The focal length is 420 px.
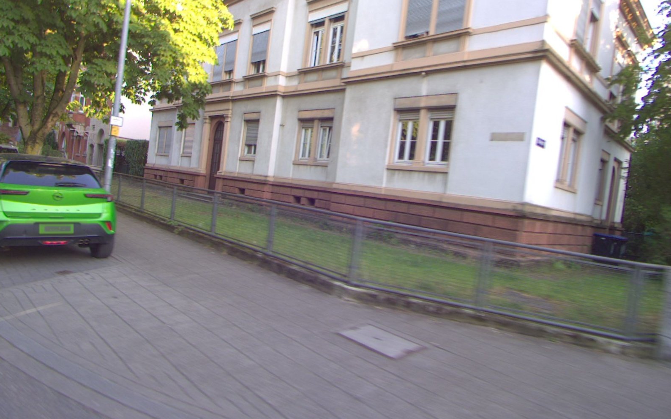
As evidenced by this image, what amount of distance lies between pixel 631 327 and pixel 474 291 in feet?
6.57

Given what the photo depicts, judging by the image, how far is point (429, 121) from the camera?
37.7 ft

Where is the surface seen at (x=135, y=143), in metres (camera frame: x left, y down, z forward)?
(13.15, -4.18, 27.40)

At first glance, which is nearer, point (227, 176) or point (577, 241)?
point (577, 241)

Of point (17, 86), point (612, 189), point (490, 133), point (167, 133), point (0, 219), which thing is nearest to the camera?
point (0, 219)

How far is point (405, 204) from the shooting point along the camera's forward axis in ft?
38.0

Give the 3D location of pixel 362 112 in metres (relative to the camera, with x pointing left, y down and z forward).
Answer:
(-0.84, -2.93, 13.03)

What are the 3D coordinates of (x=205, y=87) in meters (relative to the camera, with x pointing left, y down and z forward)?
(4.13, -3.72, 13.17)

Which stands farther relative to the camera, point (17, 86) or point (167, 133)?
point (167, 133)

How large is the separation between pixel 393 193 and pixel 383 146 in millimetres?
1426

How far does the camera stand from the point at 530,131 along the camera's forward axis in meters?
9.41

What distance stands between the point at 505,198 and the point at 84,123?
3931cm

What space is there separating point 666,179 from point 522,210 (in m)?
8.01

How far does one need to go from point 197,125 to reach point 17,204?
16602 millimetres

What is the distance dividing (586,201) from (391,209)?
6183mm

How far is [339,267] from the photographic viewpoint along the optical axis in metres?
7.07

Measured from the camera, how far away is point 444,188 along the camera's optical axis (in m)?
10.9

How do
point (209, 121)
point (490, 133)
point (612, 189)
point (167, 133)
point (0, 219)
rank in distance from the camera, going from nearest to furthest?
point (0, 219)
point (490, 133)
point (612, 189)
point (209, 121)
point (167, 133)

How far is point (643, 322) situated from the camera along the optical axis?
5.95 m

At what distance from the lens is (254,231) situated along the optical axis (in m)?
9.78

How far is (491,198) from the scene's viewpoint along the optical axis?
9.91 m

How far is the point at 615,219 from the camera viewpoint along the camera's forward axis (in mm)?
18249

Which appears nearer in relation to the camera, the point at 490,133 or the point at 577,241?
the point at 490,133
